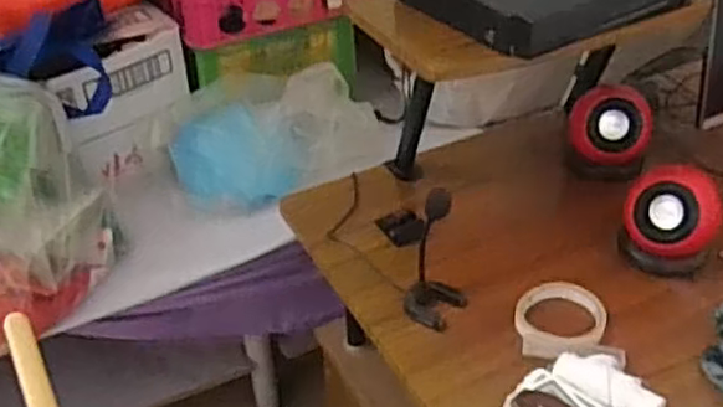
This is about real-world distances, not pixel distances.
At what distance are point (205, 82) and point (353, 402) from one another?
598mm

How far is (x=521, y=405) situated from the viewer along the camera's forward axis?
2.515 feet

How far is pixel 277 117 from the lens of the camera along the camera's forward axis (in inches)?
51.26

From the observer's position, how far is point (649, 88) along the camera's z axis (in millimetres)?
1176

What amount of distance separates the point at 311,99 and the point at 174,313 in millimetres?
402

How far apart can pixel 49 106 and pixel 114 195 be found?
25.6 centimetres

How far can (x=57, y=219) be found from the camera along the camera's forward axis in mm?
1117

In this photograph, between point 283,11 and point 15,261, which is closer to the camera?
point 15,261

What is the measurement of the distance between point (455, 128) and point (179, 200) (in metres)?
0.481

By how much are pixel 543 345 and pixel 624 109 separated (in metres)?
0.365

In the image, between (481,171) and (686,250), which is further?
(481,171)

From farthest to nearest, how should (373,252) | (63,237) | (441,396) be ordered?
(63,237) > (373,252) > (441,396)

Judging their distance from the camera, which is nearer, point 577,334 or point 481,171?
point 577,334

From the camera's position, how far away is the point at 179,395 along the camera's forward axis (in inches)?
63.49

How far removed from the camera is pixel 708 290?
92.4 cm

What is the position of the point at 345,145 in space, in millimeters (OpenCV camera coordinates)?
(-25, -91, 1338)

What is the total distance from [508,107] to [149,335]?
2.285 feet

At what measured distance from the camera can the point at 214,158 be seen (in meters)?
1.305

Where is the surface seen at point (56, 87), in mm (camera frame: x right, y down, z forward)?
(-448, -169, 1232)

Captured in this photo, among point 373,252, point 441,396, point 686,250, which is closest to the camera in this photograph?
point 441,396

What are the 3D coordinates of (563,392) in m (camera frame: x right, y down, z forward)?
(0.191, 0.180, 0.781)

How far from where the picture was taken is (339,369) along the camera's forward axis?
43.92 inches

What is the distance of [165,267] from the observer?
130.1 cm
